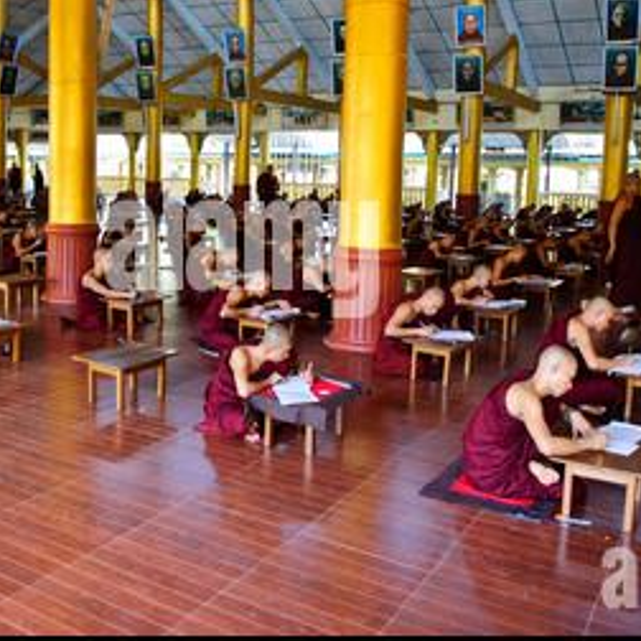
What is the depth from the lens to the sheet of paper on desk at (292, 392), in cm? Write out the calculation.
Edges: (271, 392), (312, 387)
Actual size across the view ≈ 27.6 cm
Size in pixels = √((312 − 271)² + (392 − 387)²) = 41 px
Focal length ≈ 810 px
Distance from the camera = focal length × actual size / size in pixels = 810 × 27.6 / 41 = 545.3 cm
